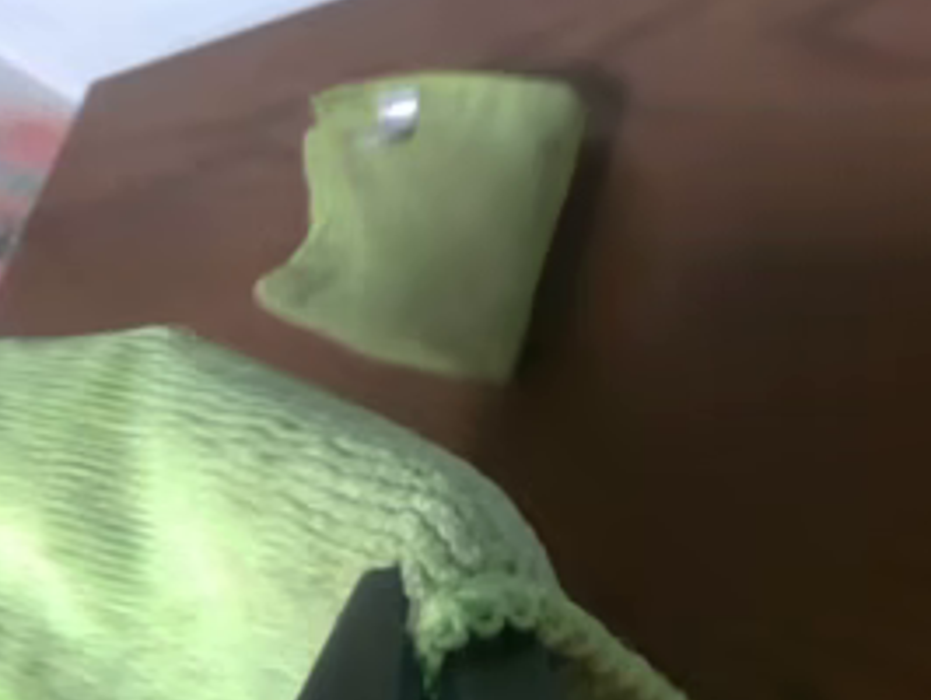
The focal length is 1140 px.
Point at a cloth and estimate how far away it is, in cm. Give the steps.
Location: (439, 183)
Edge pixels: (376, 358), (462, 73)
Apparent size = sqrt((462 - 376)^2 + (358 - 73)^2) = 298 px
Real size: about 13.0 cm
Depth = focal length * real size / apparent size = 1140 * 13.0 / 298 = 49.7 cm
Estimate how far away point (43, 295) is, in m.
0.873
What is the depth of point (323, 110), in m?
0.553
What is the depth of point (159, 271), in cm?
74.6
